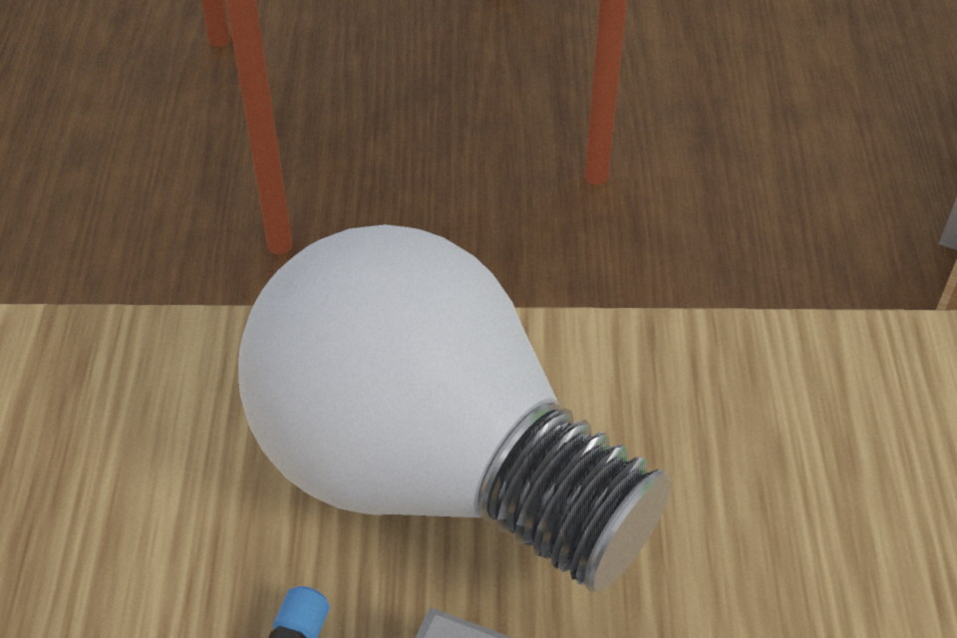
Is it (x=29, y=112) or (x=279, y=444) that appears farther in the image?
(x=29, y=112)

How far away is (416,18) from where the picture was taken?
5.901ft

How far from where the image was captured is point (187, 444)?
289 mm

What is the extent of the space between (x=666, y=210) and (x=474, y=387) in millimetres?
1357

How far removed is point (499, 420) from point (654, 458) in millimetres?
57

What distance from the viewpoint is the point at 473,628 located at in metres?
0.246

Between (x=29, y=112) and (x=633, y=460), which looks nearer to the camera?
(x=633, y=460)

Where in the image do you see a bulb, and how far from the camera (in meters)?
[433, 403], 0.240 meters

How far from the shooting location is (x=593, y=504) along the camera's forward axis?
236 mm

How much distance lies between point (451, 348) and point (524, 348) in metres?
0.018

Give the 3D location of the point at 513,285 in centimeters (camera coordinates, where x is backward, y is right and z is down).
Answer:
(-150.0, 3.9, -3.7)

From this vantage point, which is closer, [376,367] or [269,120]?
[376,367]

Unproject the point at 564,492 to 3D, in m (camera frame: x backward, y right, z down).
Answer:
(-0.239, 0.015, 0.031)

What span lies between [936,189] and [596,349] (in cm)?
139.8

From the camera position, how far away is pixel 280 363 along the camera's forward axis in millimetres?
244

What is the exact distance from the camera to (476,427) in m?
0.241

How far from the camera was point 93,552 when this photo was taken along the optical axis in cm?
27.2

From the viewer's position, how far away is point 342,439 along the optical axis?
9.50 inches
